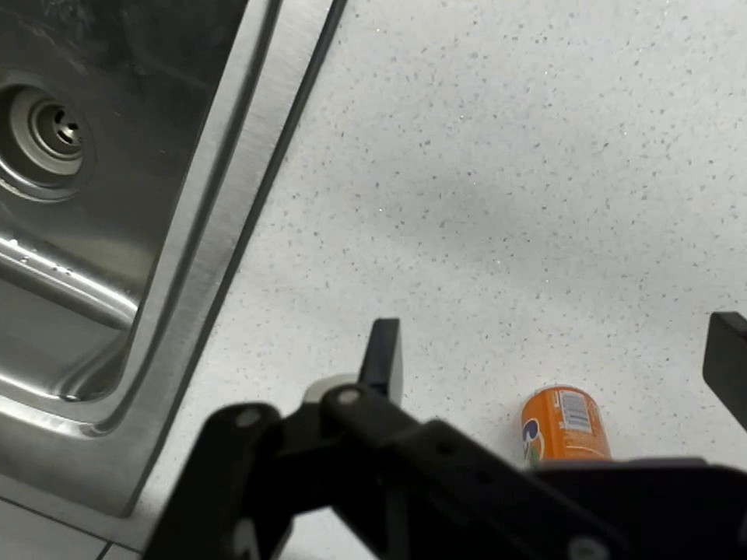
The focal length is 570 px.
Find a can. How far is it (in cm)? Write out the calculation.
Position in the image: (567, 424)
Endpoints: (521, 428), (601, 421)
Apparent span = √((601 − 521)² + (428 − 421)²) = 80 px
Actual span ≈ 5.6 cm
Depth = focal length × actual span / apparent span = 570 × 5.6 / 80 = 39.9 cm
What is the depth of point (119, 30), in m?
0.435
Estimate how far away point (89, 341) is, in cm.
50.7
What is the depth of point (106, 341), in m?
0.508
